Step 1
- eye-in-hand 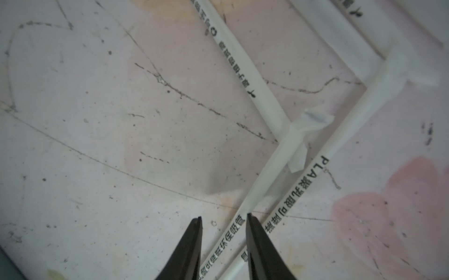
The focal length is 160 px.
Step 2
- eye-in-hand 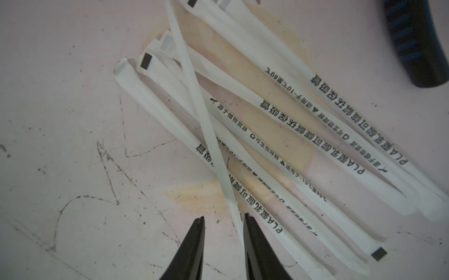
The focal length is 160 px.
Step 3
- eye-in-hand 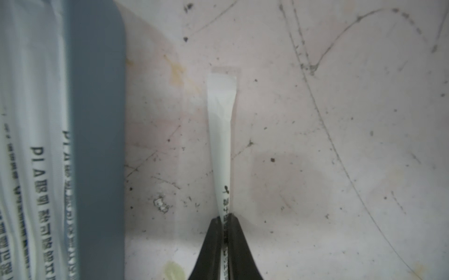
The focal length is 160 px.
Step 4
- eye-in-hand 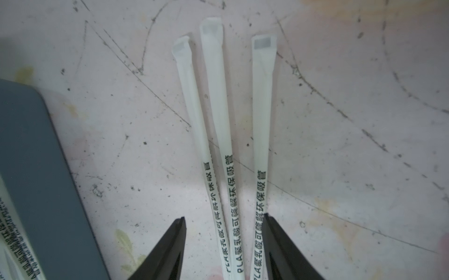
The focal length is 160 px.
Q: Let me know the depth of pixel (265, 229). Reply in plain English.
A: Pixel (265, 229) has a depth from the camera of 9.8 cm.
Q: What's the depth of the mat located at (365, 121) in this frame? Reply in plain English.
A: The mat located at (365, 121) has a depth from the camera of 10.0 cm.
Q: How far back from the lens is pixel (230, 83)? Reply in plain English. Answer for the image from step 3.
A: Measured from the camera, pixel (230, 83) is 8.6 cm away.
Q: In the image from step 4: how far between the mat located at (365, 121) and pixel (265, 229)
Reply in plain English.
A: A straight line from the mat located at (365, 121) to pixel (265, 229) would be 9.0 cm long.
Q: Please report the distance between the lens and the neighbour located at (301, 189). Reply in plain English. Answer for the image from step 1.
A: The image puts the neighbour located at (301, 189) at a depth of 10.8 cm.
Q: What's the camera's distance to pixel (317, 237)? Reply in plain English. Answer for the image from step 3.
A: Pixel (317, 237) lies at roughly 10.7 cm from the camera.
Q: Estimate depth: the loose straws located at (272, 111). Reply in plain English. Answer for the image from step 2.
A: The distance between the camera and the loose straws located at (272, 111) comes out to 11.8 cm.
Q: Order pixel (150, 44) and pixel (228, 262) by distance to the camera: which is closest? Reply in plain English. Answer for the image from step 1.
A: Of pixel (228, 262) and pixel (150, 44), the one nearer the lens is pixel (150, 44).
